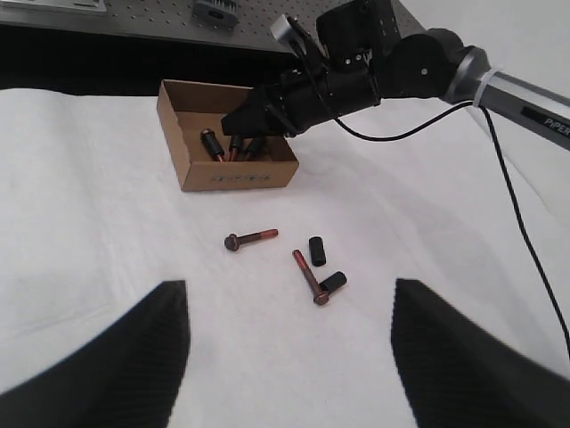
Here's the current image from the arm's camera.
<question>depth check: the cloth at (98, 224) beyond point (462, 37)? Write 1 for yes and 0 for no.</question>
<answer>0</answer>
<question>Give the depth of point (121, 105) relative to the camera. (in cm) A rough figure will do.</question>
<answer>60 centimeters</answer>
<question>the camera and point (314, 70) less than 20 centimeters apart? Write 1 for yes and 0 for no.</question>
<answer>0</answer>
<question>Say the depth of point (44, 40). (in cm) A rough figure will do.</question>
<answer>56 centimeters</answer>
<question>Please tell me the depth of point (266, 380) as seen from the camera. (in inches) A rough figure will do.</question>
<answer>17 inches</answer>
